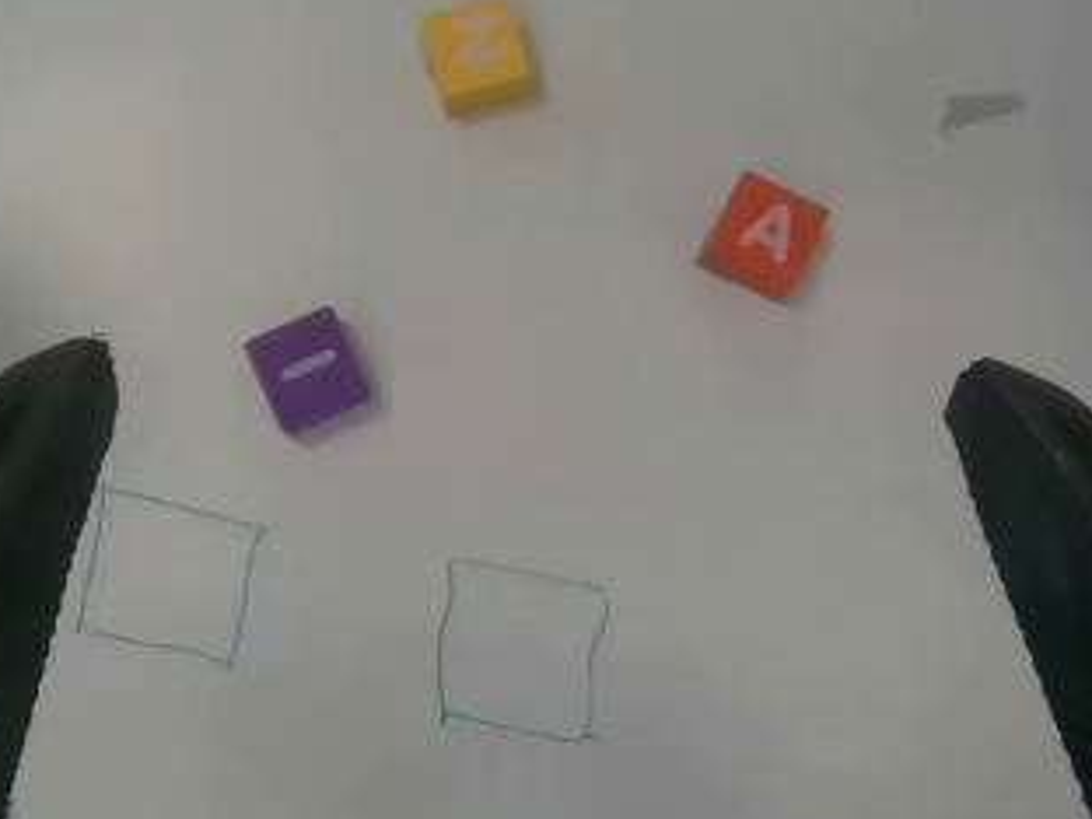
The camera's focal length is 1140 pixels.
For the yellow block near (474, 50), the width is 3cm.
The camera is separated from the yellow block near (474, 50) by 36cm.
